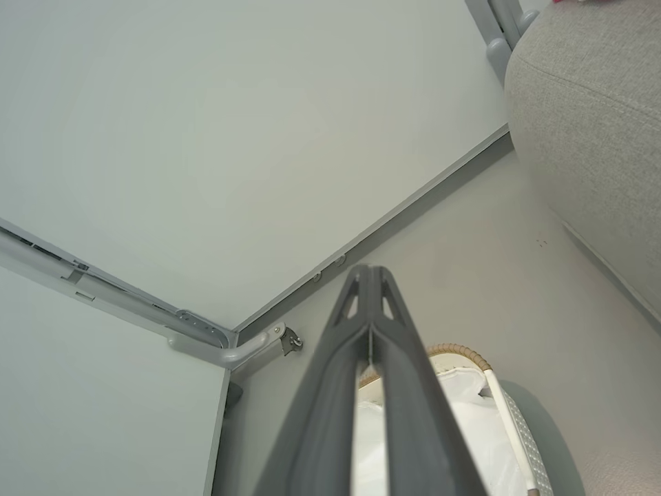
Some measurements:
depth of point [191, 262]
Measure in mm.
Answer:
907
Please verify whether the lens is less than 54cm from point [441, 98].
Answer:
nope
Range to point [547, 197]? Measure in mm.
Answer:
418
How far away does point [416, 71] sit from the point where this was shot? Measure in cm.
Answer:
64.1
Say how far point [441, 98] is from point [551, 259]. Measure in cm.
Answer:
37.3
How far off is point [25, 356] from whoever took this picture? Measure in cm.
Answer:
63.7
